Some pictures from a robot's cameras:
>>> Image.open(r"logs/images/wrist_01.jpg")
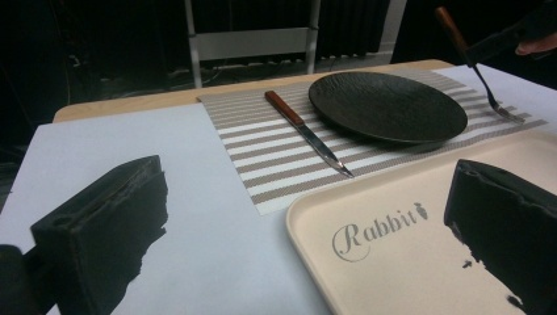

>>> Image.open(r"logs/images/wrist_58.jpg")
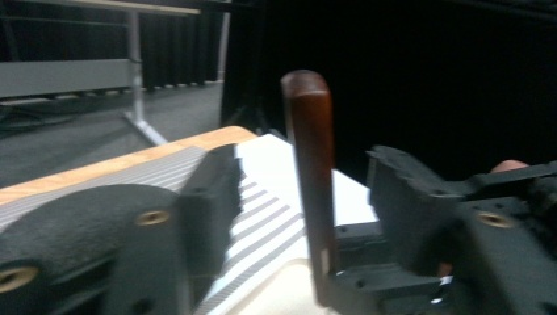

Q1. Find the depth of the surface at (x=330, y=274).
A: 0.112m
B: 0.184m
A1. A

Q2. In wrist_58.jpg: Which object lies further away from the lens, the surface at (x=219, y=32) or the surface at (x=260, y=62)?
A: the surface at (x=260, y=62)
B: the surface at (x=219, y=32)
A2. B

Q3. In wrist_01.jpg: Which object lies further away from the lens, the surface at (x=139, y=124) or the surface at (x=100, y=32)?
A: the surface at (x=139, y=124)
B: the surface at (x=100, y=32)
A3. B

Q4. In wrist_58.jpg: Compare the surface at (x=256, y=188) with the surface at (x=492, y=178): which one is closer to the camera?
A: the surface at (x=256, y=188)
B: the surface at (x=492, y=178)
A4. B

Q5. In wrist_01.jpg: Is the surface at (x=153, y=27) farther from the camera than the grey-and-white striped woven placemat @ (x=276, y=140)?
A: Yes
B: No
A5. A

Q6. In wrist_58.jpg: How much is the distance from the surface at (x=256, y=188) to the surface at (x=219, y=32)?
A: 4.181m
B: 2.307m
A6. B

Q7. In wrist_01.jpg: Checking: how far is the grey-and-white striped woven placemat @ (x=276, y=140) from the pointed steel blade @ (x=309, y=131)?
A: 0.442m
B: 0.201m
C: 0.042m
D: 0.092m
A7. C

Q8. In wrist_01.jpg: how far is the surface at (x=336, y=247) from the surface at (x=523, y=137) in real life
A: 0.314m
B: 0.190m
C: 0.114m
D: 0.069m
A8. A

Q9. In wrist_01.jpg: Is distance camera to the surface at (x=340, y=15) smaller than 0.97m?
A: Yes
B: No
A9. B

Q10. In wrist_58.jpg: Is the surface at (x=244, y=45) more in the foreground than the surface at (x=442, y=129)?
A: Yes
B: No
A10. B

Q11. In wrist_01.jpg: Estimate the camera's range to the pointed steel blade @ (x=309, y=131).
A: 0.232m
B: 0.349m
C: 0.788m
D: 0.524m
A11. B

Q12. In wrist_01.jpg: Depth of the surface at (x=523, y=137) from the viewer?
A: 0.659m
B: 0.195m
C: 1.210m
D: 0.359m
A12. D

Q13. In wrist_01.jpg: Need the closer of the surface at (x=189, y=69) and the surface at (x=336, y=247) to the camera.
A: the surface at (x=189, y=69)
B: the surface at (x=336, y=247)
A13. B

